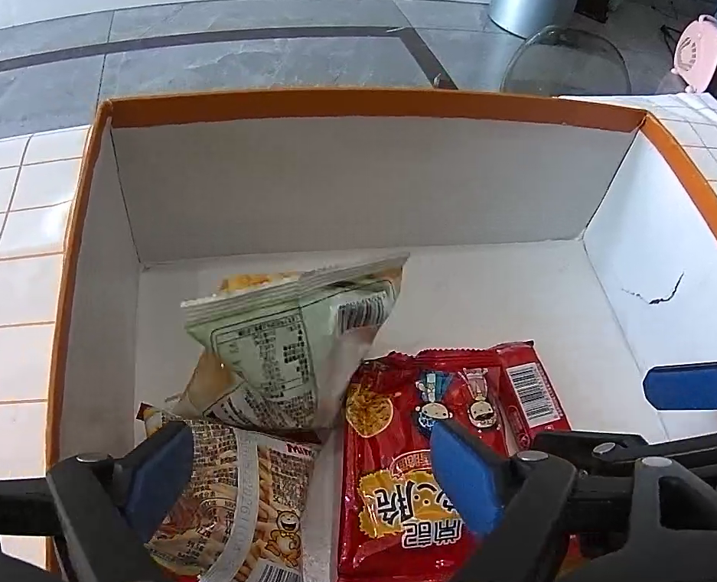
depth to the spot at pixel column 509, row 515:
8.0 centimeters.
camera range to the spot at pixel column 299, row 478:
22.3 centimeters.
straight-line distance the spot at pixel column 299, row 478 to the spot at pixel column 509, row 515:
15.6 centimeters.
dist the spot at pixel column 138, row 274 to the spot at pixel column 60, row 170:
12.2 centimeters.
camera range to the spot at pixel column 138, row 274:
30.8 centimeters.
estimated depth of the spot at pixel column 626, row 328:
33.0 centimeters.
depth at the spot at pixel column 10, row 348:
26.8 centimeters.
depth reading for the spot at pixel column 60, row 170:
35.5 centimeters.
